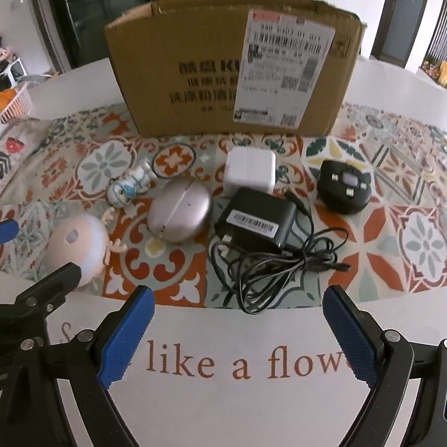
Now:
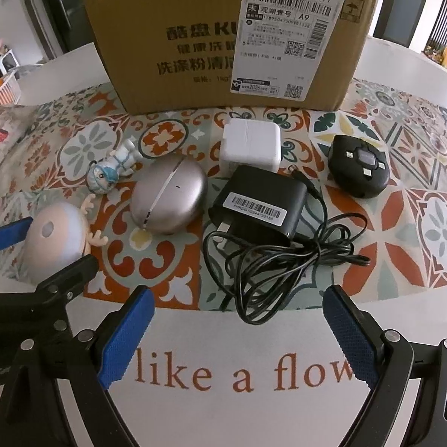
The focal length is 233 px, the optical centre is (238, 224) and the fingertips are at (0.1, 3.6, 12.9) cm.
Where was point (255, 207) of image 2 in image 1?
[253, 222]
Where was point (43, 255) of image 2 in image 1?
[67, 259]
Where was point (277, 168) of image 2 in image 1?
[272, 190]
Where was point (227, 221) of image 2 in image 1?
[229, 234]
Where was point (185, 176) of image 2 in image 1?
[195, 195]
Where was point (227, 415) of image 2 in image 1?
[227, 400]
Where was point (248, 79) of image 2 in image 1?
[249, 109]
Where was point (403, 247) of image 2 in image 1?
[383, 256]
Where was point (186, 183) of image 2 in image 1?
[195, 201]
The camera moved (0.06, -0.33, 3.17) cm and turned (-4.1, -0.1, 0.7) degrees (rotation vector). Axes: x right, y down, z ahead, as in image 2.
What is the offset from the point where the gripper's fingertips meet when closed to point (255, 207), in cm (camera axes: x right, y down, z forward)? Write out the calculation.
Same point in image 1: (253, 222)
Lens distortion: small
With the camera's turn undone = (253, 222) rotated by (4.1, 0.1, -0.7) degrees = (253, 205)
Disparity in x = 253 − 255 = -2 px, too small to triangulate
Estimated depth ≈ 13.7 cm
Right of the camera = (x − centre x) × depth ÷ focal length = (255 − 238) × 13.7 ÷ 233 = 1.0 cm
Down from the camera = (y − centre y) × depth ÷ focal length = (207 − 224) × 13.7 ÷ 233 = -1.0 cm
Offset = (right, down, depth) − fingertips = (1.0, -1.0, 13.7) − (0.1, 3.6, 12.9) = (0.9, -4.6, 0.8) cm
Between the fingers? no
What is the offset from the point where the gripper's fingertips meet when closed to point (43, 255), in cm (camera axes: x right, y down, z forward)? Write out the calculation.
Same point in image 1: (67, 259)
Lens distortion: too large to triangulate
Estimated depth ≈ 12.4 cm
Right of the camera ≈ -14.2 cm
Down from the camera ≈ 2.3 cm
Offset = (right, down, depth) − fingertips = (-14.2, 2.3, 12.4) − (0.1, 3.6, 12.9) = (-14.3, -1.3, -0.5) cm
Between the fingers? no
